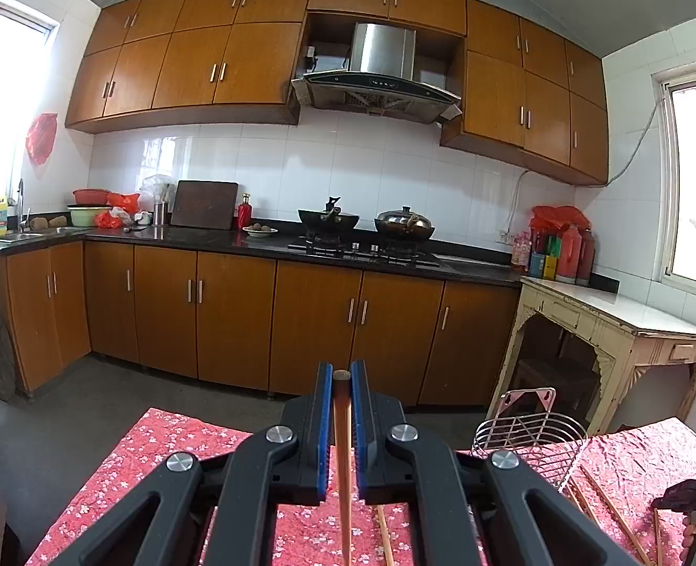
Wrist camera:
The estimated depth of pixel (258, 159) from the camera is 6.0 ft.
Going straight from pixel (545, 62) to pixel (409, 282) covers 5.4 ft.
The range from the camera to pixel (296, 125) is 5.9 ft.
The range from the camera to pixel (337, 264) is 4.5 ft.
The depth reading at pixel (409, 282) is 4.6 ft.
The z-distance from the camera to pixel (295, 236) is 5.9 ft.
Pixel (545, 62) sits 4.5 ft from the camera.
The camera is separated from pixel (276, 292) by 4.6 ft.
